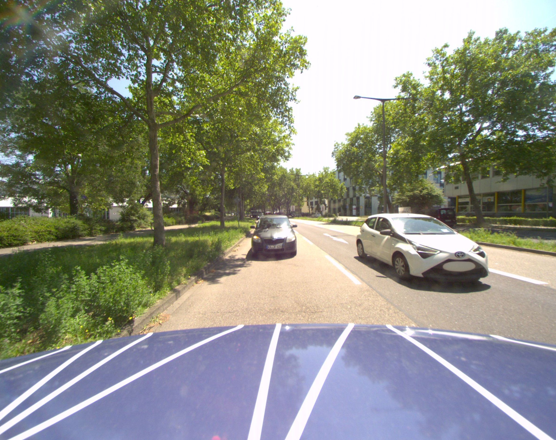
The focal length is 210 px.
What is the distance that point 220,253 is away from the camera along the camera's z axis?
7.84 meters

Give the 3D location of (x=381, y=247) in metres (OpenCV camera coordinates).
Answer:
(2.72, 0.72, 5.64)

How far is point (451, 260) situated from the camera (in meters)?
4.55

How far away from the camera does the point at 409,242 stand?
5.05 m

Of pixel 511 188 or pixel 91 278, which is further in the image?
pixel 511 188

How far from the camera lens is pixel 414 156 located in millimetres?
24137

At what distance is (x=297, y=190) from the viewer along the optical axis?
58.0 m

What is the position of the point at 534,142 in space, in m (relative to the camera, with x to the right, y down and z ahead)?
(18.39, -5.54, 15.14)

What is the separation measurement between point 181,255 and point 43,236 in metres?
9.25

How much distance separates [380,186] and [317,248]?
3404 cm

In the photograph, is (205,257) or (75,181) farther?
(75,181)

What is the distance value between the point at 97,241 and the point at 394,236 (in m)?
15.2

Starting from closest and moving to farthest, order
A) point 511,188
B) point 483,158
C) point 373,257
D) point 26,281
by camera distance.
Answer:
point 26,281, point 373,257, point 483,158, point 511,188

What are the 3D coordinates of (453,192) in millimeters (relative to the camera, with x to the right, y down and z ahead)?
(27978, -4287, 33949)

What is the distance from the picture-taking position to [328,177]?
64100mm

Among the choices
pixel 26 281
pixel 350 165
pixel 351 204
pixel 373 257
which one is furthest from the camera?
pixel 351 204

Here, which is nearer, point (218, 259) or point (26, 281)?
point (26, 281)

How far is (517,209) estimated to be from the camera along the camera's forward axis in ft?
84.5

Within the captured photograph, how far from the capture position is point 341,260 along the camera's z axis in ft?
24.9

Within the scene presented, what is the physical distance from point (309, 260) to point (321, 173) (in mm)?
68745

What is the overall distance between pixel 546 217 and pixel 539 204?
2.15 m

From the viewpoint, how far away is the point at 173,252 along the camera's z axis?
8343 millimetres

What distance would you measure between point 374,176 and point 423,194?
1228 cm
